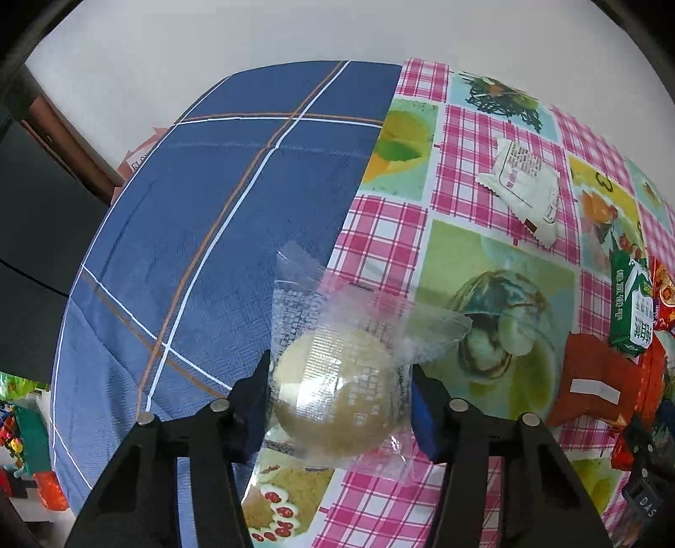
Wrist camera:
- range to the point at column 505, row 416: 4.2 inches
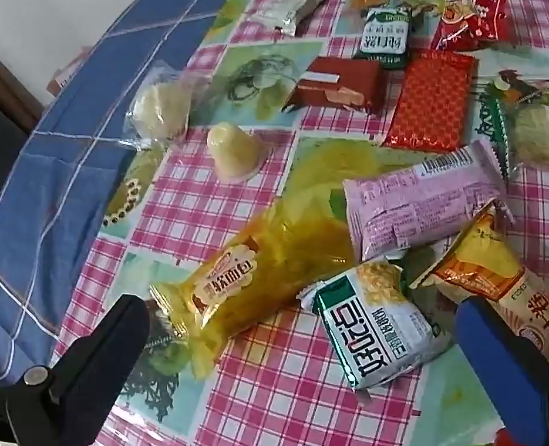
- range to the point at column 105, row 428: 8.9 inches
